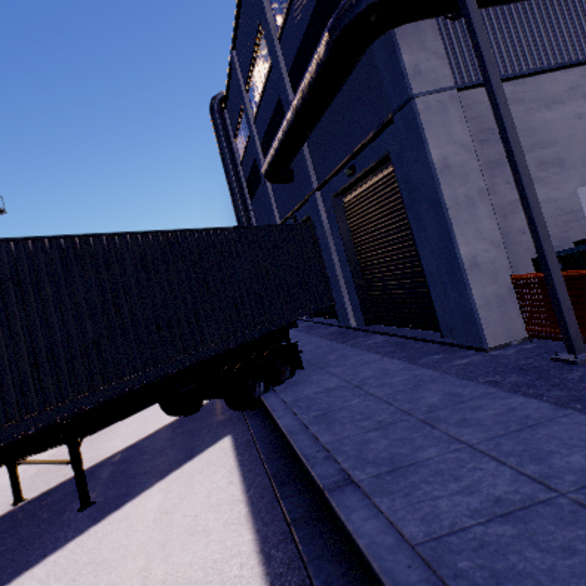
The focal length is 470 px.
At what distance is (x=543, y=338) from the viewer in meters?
9.09

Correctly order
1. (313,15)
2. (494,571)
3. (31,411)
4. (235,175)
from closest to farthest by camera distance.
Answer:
(494,571) < (31,411) < (313,15) < (235,175)

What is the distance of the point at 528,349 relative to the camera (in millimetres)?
8944

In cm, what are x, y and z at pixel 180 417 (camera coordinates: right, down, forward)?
(-255, 270, 1065)

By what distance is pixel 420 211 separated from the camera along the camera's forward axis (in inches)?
402

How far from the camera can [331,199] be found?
16.1 meters

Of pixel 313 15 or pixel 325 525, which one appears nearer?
pixel 325 525

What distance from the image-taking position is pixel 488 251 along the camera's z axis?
946 centimetres

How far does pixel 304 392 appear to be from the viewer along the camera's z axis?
9070mm

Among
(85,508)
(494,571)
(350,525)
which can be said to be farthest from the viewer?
(85,508)

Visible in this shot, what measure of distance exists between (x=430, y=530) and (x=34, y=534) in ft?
16.6

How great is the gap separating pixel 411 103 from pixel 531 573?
323 inches

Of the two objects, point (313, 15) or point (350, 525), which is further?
point (313, 15)

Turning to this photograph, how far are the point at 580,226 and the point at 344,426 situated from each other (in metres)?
6.91

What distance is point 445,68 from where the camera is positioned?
9.37 m

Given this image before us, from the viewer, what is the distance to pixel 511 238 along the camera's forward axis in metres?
9.79

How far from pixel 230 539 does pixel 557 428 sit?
135 inches

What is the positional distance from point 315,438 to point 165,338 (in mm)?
3030

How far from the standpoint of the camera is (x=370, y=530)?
4.02m

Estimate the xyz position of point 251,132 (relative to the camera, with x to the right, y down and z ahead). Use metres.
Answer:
(-2.34, -8.81, 25.01)

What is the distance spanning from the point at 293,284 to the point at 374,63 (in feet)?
18.2

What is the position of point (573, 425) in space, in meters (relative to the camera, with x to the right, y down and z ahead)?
(2.74, 1.26, 5.15)

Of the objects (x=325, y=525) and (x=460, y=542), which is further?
(x=325, y=525)
